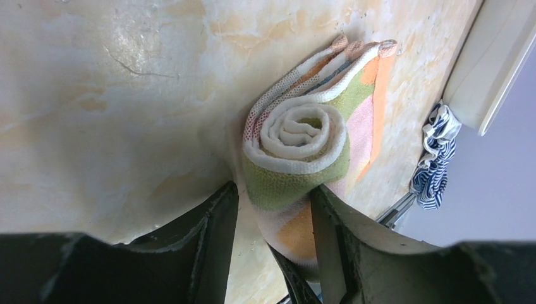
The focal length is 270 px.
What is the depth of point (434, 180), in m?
0.63
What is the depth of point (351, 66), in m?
0.16
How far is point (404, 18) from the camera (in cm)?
23.3
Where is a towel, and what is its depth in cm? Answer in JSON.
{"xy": [311, 139], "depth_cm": 13.2}
